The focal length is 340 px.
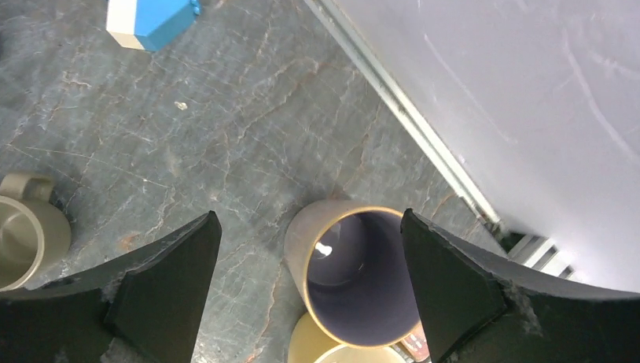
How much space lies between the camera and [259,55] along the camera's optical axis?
0.31 metres

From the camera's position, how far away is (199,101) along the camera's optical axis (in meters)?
0.29

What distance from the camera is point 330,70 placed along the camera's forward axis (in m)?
0.32

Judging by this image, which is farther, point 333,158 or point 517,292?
point 333,158

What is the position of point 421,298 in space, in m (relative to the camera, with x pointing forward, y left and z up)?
(0.124, -0.037, -0.042)

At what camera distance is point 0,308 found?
0.04 metres

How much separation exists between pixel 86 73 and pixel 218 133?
0.12 meters

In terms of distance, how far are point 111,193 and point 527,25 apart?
330 mm

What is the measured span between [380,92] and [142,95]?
0.706ft

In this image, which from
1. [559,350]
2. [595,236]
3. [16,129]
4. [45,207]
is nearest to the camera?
[559,350]

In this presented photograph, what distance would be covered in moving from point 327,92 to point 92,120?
20.3cm

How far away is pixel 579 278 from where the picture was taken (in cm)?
36.9

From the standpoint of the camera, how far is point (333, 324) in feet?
0.72

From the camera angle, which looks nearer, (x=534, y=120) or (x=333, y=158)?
(x=534, y=120)

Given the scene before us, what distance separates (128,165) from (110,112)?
0.05 meters

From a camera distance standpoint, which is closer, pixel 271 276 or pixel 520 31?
pixel 520 31

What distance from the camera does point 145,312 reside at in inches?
3.30

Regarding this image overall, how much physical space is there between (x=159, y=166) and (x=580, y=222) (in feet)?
1.23

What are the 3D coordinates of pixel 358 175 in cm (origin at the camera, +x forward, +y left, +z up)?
(32.2, -3.6, 0.6)

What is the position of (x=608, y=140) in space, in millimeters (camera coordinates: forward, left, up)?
(227, -191, 27)

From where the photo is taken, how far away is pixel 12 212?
0.25m

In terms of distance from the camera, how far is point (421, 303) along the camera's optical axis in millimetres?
124

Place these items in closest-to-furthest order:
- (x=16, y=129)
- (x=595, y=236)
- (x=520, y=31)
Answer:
(x=520, y=31), (x=16, y=129), (x=595, y=236)
